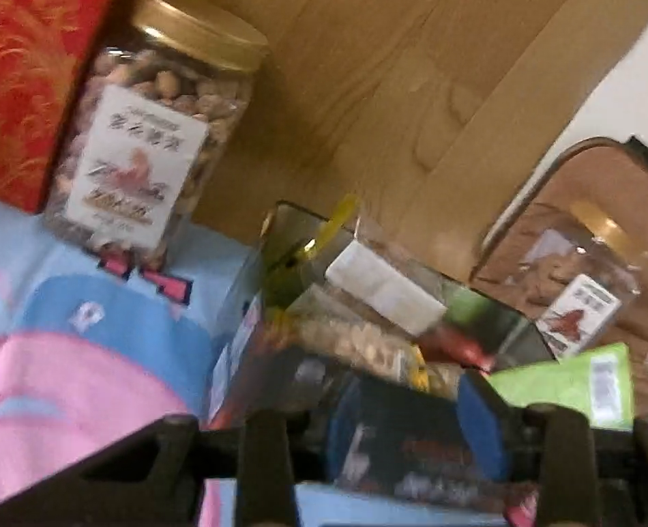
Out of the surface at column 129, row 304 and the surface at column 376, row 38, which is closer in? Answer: The surface at column 129, row 304.
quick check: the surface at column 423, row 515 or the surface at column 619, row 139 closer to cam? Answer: The surface at column 423, row 515.
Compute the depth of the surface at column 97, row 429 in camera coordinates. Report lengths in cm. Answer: 20.1 cm.
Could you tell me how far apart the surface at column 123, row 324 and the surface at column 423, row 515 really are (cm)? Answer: 19.0 cm.
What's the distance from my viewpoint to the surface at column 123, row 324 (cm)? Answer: 25.8 cm.
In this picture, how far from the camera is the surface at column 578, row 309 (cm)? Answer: 39.9 cm.
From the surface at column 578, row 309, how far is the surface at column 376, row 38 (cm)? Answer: 28.3 cm.
